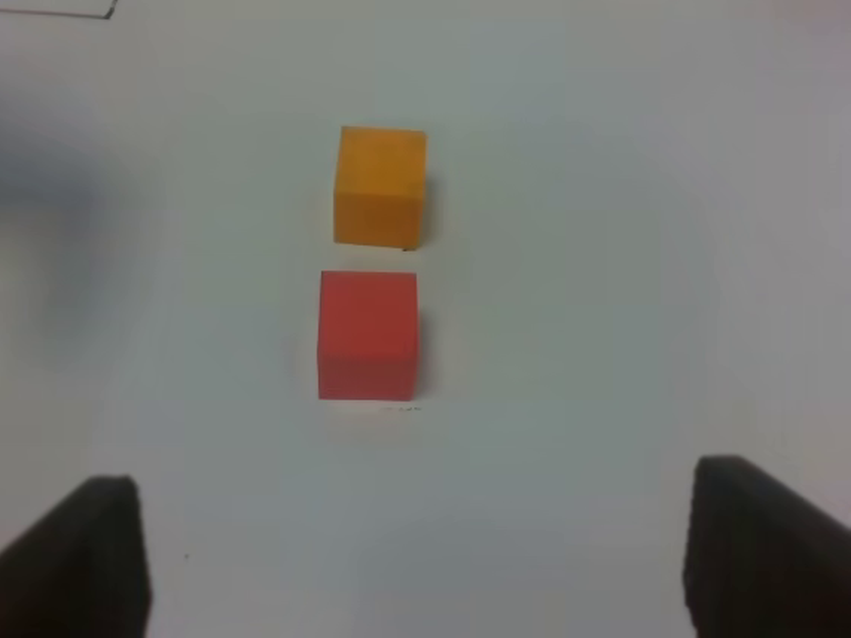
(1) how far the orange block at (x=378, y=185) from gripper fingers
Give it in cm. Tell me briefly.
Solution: Close to 29.5 centimeters.
